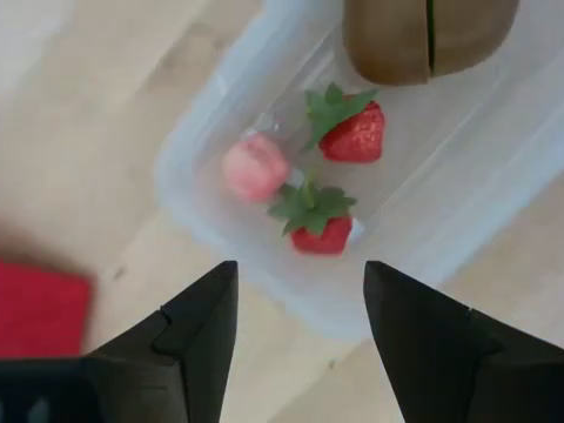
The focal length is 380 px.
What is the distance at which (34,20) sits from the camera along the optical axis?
0.179 m

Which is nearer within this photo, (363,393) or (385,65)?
(385,65)

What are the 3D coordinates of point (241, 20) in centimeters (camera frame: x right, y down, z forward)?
(-1.9, -9.0, 17.9)

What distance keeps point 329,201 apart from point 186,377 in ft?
0.447

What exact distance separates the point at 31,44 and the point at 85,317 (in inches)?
5.94

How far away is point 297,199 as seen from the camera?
188 mm

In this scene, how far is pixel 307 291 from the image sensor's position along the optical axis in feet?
0.711

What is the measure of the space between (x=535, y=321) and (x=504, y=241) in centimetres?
5.5

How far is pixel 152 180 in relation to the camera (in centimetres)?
20.0

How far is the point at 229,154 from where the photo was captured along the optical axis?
0.569 ft

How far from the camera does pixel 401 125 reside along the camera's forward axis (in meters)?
0.192

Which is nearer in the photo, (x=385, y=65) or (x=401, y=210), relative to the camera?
(x=385, y=65)

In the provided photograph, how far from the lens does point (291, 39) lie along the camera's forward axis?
0.181 meters

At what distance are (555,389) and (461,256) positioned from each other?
0.583 ft

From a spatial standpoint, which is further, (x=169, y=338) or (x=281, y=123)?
(x=281, y=123)

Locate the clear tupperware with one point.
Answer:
[455,200]

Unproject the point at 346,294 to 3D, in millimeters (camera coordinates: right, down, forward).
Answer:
(36, 47, 217)

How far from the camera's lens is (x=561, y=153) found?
0.642 ft
